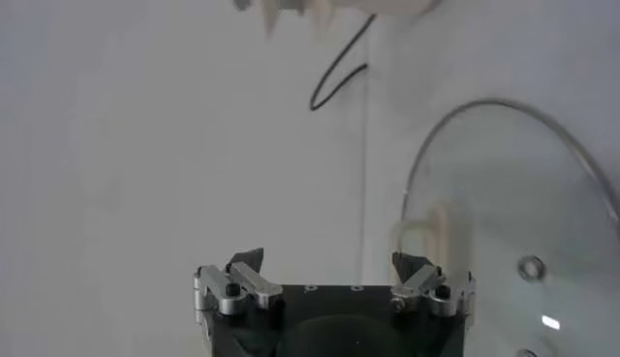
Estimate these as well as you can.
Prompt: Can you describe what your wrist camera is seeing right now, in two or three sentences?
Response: My open gripper is at the bottom of the view, above a plain pale surface with a thin seam running down it. To the right is a round, see-through piece with a metal rim, partly out of frame, with a cream-coloured object by its edge. A thin dark cord or wire loops down near the top, beside a blurry pale object at the edge of the view.

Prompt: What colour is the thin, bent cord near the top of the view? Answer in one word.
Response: Black

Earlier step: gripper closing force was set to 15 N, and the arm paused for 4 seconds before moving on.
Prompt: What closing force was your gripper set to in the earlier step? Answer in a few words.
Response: It was 15 N.

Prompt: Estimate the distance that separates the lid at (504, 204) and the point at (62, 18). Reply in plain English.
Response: The direct distance between the lid at (504, 204) and the point at (62, 18) works out to 0.742 metres.

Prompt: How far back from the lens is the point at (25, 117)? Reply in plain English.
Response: The camera is separated from the point at (25, 117) by 0.563 metres.

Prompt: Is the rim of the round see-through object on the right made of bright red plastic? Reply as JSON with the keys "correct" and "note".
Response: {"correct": false, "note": "The rim is grey and looks metallic, not bright red plastic."}

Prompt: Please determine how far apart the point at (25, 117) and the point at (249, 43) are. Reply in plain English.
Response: From the point at (25, 117) to the point at (249, 43) it is 0.422 metres.

